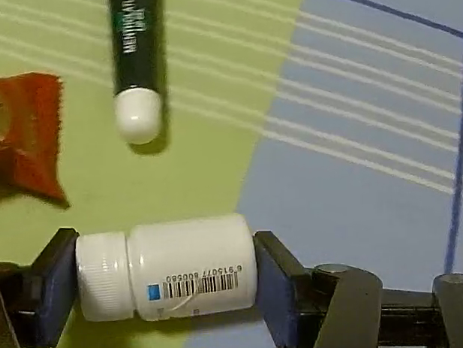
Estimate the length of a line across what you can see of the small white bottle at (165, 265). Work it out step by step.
Real span ≈ 2.3 cm
Edges: (161, 224), (172, 317)
Span in pixels = √((172 - 161)² + (317 - 224)²) = 94 px
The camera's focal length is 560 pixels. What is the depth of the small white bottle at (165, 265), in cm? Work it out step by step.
Depth = focal length · real span / span in pixels = 560 · 2.3 / 94 = 13.7 cm
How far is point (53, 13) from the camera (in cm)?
22.6
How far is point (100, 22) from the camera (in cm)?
22.3
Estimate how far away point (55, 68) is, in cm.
21.2
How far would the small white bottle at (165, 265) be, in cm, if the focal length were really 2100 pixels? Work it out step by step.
Depth = focal length · real span / span in pixels = 2100 · 2.3 / 94 = 51.4 cm
